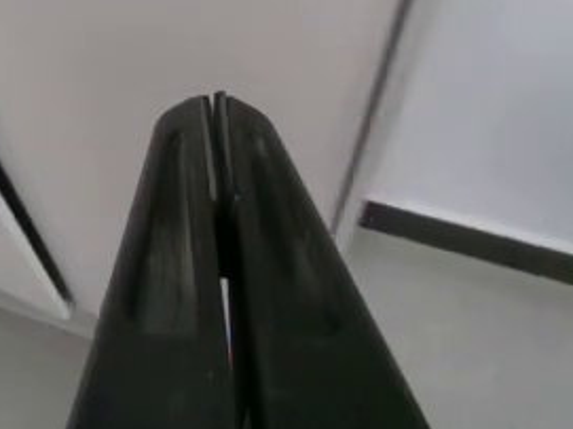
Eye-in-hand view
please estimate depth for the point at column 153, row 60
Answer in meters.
0.398 meters
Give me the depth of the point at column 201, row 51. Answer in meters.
0.379 meters
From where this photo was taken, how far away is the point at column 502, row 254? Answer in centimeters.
113.0 centimeters
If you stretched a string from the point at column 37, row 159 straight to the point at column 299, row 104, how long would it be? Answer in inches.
10.8 inches
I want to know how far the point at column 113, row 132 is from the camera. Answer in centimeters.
48.6 centimeters
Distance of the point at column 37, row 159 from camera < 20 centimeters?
no
